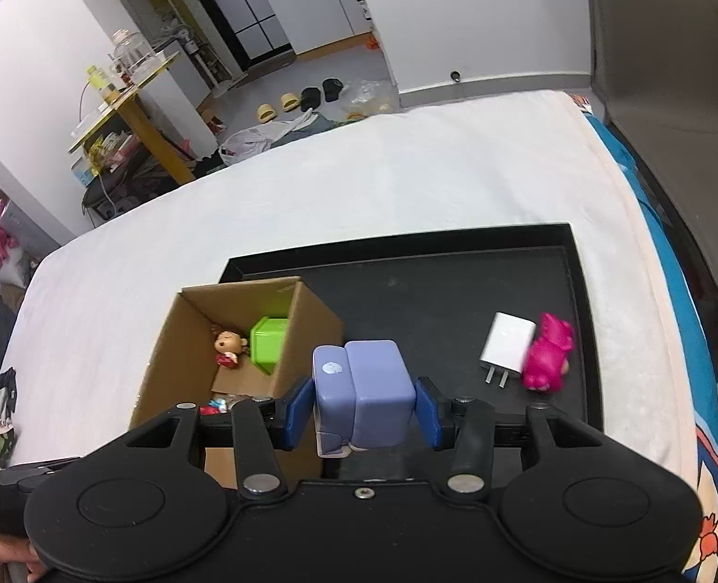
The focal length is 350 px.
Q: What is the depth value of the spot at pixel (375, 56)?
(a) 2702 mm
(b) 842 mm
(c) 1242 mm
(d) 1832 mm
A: (d)
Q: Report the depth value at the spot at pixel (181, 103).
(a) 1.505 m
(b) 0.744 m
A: (a)
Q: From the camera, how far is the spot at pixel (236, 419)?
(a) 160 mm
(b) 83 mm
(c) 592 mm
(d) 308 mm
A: (b)
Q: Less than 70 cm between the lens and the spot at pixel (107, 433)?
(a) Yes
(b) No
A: (a)
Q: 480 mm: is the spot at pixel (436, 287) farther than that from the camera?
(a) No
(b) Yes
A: (a)
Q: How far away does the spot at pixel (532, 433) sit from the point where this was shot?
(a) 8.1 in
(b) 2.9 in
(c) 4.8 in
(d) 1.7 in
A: (b)
